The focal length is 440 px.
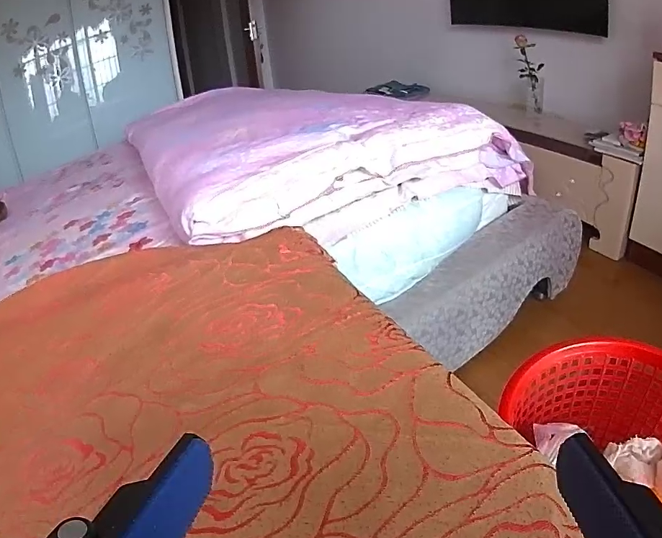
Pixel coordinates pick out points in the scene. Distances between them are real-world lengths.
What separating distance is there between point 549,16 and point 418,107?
1122 millimetres

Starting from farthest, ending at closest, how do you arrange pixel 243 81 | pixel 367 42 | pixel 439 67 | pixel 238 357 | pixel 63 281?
pixel 243 81, pixel 367 42, pixel 439 67, pixel 63 281, pixel 238 357

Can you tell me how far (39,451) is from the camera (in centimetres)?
24.0

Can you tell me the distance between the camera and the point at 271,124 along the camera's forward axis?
1.073 m

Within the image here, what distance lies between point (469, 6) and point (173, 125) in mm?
1584

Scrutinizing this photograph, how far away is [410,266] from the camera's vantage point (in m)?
0.938

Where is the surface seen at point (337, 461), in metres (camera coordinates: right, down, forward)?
(0.002, 0.102, 0.222)

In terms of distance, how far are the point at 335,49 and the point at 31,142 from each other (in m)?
2.488

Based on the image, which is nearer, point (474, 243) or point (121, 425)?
point (121, 425)

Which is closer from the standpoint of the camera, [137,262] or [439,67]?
[137,262]

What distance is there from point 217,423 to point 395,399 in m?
0.109

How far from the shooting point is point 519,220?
1.098 m

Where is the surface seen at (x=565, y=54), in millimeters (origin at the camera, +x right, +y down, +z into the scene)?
(1007, -1003, 1631)

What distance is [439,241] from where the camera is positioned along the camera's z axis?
0.962 metres

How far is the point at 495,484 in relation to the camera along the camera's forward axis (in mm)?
193

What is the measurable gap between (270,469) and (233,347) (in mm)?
115

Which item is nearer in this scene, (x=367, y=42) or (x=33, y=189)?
(x=33, y=189)

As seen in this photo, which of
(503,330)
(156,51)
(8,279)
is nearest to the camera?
(8,279)

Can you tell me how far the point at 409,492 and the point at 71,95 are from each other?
12.317ft

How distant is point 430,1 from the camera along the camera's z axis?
2.179 meters

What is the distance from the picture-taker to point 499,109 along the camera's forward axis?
194.0 cm

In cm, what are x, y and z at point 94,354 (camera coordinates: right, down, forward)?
(-19.8, 6.5, 32.8)

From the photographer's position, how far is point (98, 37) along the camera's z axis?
9.279 ft
